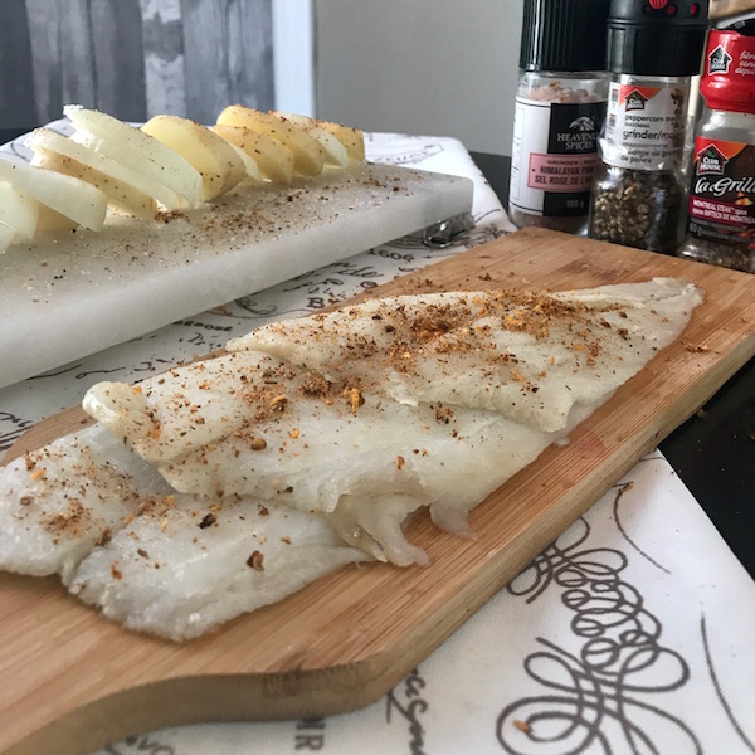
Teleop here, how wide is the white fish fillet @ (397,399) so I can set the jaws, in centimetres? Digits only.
9.2

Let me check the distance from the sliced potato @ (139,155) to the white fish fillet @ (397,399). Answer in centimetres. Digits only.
19.4

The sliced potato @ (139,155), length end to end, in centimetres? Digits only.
7.1

